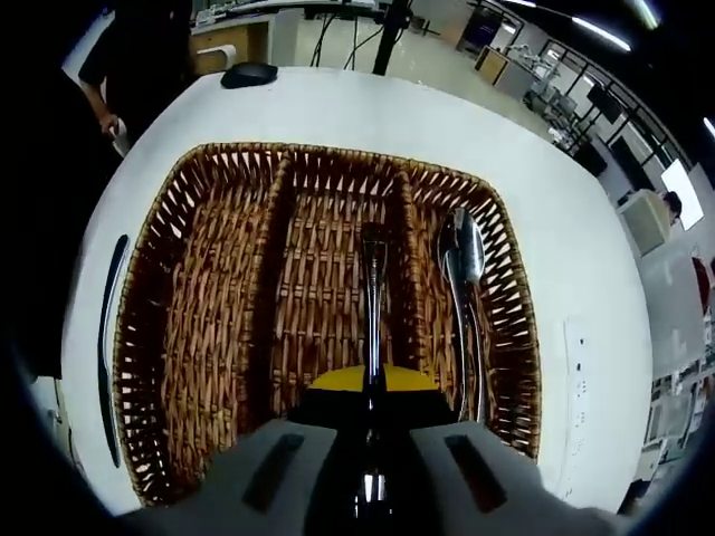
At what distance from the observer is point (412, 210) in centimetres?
14.1

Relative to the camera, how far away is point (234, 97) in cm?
24.3

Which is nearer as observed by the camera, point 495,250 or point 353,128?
point 495,250

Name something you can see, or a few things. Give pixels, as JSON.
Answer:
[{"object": "wicker tray", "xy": [151, 335]}, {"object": "fork", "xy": [374, 307]}]

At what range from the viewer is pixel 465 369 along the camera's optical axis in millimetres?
144

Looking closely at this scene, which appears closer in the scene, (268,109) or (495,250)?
(495,250)

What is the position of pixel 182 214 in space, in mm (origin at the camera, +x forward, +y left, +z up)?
(137, 145, 35)

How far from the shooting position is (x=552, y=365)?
17.9 cm

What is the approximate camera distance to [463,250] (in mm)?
171

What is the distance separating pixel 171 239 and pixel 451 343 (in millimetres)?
218

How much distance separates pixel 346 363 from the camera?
136mm

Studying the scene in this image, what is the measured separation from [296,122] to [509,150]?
34.5 centimetres

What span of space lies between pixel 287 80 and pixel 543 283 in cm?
46.5

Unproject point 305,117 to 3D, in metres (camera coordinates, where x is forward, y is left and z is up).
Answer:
(0.241, 0.079, 0.174)

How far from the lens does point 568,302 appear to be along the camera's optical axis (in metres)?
0.220

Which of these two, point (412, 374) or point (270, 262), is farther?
point (270, 262)

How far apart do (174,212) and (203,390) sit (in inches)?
4.93

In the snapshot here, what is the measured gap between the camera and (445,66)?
298.8cm
